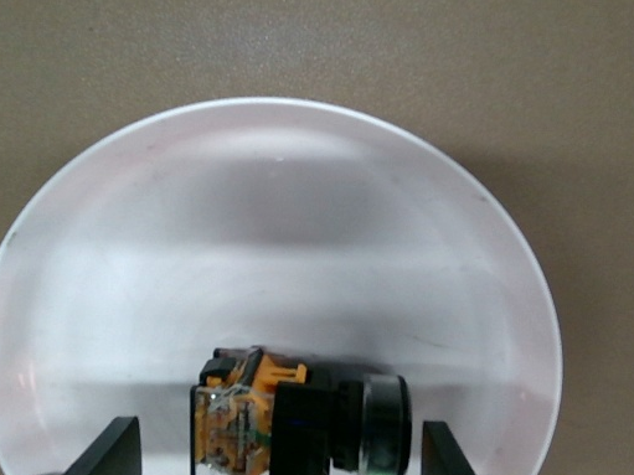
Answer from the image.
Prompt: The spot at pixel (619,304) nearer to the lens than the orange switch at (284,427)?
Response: No.

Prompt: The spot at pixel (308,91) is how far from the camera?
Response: 14.9 centimeters from the camera.

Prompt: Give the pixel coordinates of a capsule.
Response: There isn't a capsule in this view.

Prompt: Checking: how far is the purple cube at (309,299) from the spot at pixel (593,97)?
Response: There isn't a purple cube in this view.

